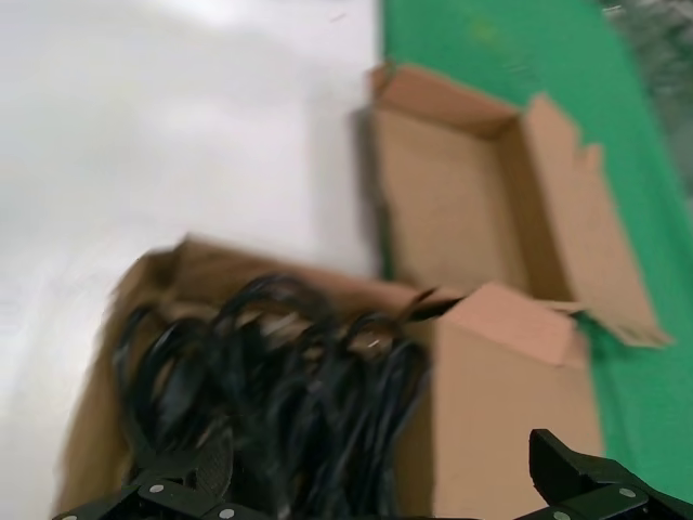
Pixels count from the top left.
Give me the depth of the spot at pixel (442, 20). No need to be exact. 598 mm
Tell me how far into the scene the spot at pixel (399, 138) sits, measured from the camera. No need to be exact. 456 mm
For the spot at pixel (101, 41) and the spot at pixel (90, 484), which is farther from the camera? the spot at pixel (101, 41)
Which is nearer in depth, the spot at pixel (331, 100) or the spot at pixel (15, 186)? the spot at pixel (15, 186)
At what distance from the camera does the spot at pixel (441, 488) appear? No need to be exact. 289 mm
